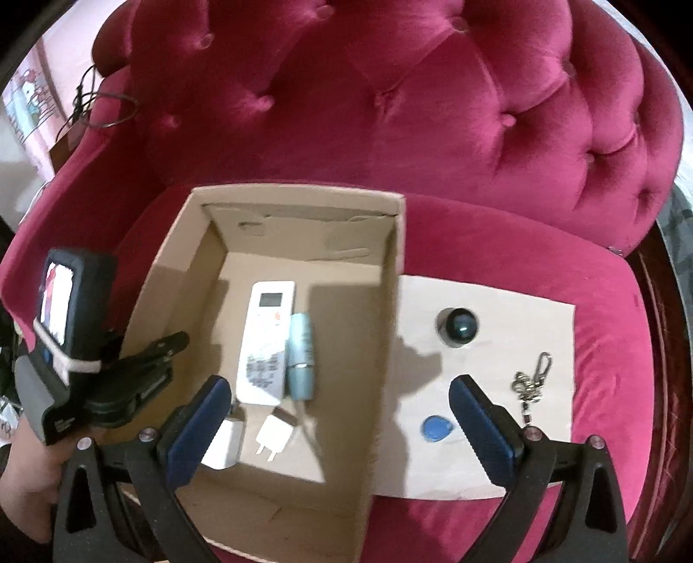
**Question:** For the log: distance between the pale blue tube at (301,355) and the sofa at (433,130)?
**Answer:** 0.331 m

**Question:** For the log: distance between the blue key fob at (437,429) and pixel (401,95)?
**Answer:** 0.396 m

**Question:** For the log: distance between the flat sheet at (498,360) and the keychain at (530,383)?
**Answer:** 0.054 m

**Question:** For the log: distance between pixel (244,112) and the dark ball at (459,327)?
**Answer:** 0.419 m

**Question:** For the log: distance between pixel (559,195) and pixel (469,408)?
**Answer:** 0.440 m

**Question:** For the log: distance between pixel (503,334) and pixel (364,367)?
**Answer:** 0.167 m

